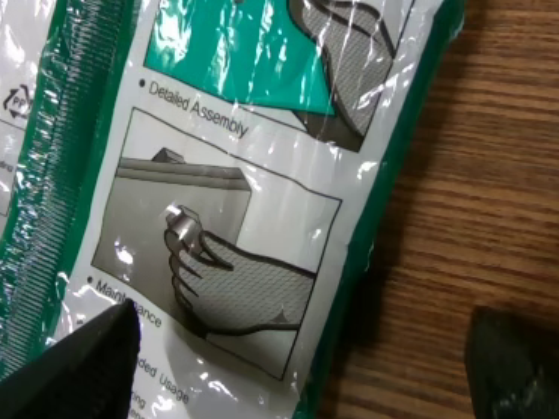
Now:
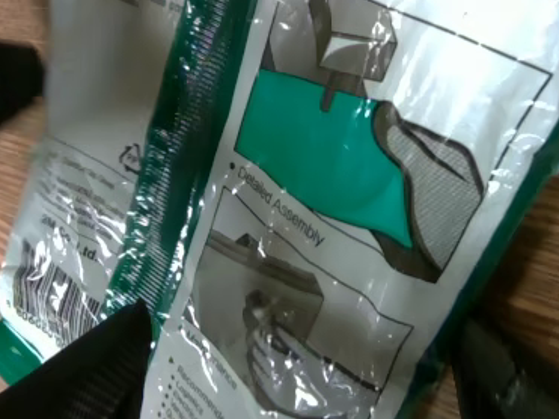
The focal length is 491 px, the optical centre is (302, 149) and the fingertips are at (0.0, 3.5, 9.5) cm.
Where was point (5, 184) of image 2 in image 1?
out of view
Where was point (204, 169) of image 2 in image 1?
[110, 95]
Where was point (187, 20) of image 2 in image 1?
out of view
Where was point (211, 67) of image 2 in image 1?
out of view
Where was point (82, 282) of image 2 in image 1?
out of view
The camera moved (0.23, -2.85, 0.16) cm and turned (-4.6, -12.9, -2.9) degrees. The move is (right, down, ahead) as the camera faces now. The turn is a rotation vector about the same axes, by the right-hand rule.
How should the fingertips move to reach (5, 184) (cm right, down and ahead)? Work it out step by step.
Match in image 1: out of view, so can't triangulate
Depth by eye ≈ 18.4 cm
Right of the camera ≈ -11.3 cm
Down from the camera ≈ 1.3 cm
Offset = (right, down, depth) − fingertips = (-11.3, 1.3, 18.4) − (0.0, 3.5, 9.5) = (-11.3, -2.2, 8.9) cm
Is that point where the fingertips would close? no
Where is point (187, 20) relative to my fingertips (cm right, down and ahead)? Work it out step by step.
Match in image 1: out of view, so can't triangulate
Depth by eye ≈ 10.7 cm
Right of the camera = (x − centre x) × depth ÷ focal length = (187 − 302) × 10.7 ÷ 491 = -2.5 cm
Down from the camera = (y − centre y) × depth ÷ focal length = (20 − 149) × 10.7 ÷ 491 = -2.8 cm
Offset = (right, down, depth) − fingertips = (-2.5, -2.8, 10.7) − (0.0, 3.5, 9.5) = (-2.5, -6.3, 1.2) cm
Is that point where the fingertips would close? no
